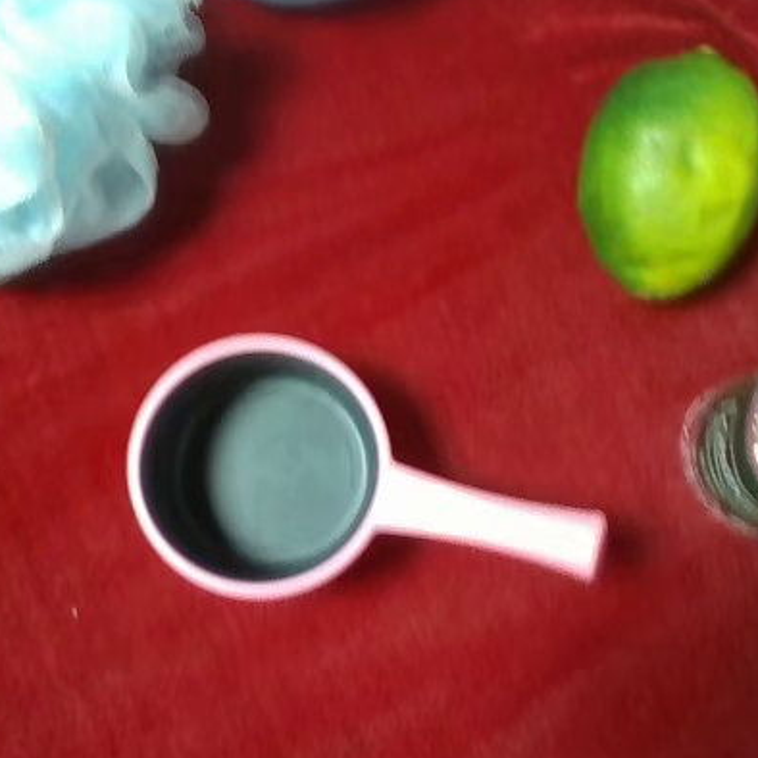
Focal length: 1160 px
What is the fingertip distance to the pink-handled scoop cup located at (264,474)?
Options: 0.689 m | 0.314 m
0.314 m
